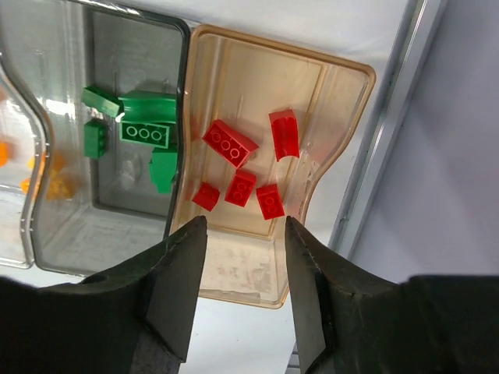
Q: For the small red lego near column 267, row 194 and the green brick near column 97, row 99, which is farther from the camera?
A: The small red lego.
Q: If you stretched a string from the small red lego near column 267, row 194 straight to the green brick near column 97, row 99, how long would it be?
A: 129mm.
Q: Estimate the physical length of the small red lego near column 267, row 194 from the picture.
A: 25mm.
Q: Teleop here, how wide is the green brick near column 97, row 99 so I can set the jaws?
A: 12mm.
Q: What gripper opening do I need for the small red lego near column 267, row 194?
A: 16mm.
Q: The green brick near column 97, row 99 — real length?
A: 26mm.
